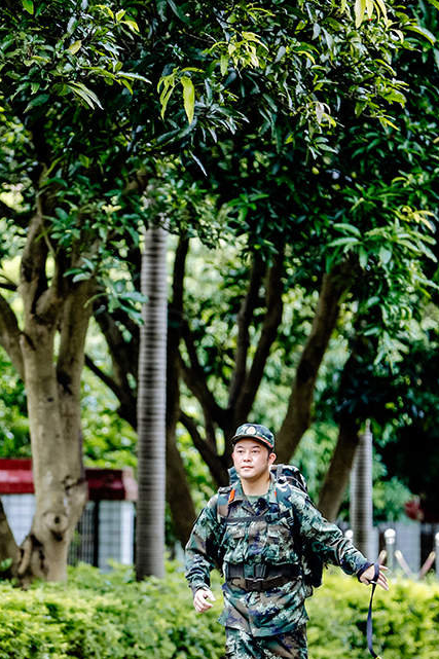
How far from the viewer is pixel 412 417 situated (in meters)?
30.5

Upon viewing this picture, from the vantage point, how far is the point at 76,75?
16413 millimetres

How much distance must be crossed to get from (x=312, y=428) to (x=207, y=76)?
40.4 metres

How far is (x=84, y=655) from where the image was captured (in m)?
21.5

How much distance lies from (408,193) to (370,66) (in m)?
2.19

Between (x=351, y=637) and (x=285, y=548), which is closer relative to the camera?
(x=285, y=548)

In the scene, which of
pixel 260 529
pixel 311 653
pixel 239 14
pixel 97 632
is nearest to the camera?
pixel 260 529

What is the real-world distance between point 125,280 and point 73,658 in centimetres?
289

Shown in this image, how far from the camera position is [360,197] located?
2085 centimetres

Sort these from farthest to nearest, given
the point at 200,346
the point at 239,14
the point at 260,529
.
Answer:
the point at 200,346 → the point at 239,14 → the point at 260,529

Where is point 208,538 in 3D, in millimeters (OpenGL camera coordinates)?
(-56, -1029, -13806)

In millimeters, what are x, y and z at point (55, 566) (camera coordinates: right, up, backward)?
(-1375, -1984, -23393)

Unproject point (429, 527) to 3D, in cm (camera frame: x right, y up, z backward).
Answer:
(549, -519, -7325)

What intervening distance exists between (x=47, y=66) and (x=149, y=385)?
8.90 meters

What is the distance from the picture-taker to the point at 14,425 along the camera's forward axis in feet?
158

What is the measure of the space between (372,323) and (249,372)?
6595 mm

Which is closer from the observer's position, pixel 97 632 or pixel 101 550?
pixel 97 632

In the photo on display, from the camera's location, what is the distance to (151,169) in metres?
21.6

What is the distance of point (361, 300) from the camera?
75.2ft

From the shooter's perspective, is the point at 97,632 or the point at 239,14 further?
the point at 97,632

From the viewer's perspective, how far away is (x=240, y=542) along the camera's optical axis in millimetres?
13494

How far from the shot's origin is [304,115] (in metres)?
18.0

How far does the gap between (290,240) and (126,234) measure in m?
1.34
